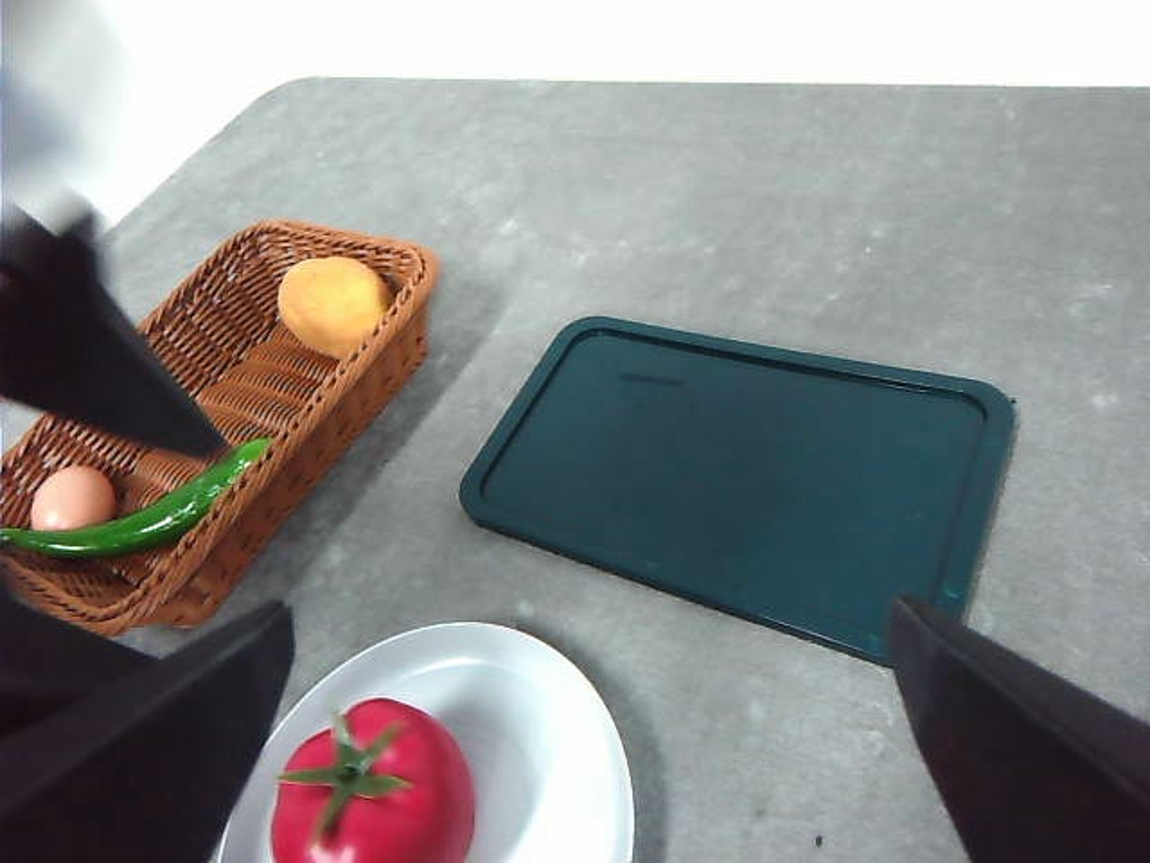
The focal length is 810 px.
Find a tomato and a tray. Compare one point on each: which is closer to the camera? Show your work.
Tomato: at (372, 790), depth ≈ 30.3 cm
Tray: at (787, 489), depth ≈ 41.6 cm
Compare the depths: 30.3 < 41.6
Closer to the camera: tomato
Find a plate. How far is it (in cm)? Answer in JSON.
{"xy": [529, 720], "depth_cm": 37.0}
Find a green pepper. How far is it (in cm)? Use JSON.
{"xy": [162, 522], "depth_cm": 46.7}
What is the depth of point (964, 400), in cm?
42.3
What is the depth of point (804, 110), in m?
0.633
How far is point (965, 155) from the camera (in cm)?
55.1
